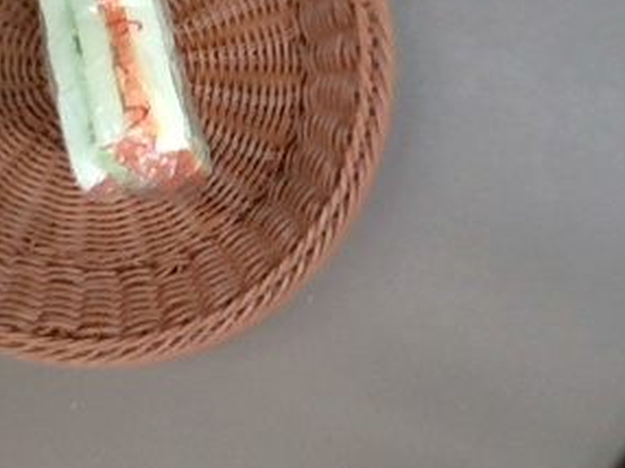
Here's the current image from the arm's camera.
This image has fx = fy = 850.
Using depth, how far is pixel 418,25 from the sandwich seen at 116,47? approx 6.9 inches
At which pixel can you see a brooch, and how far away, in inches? This photo doesn't show any brooch.
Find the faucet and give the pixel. I can't spot any faucet.
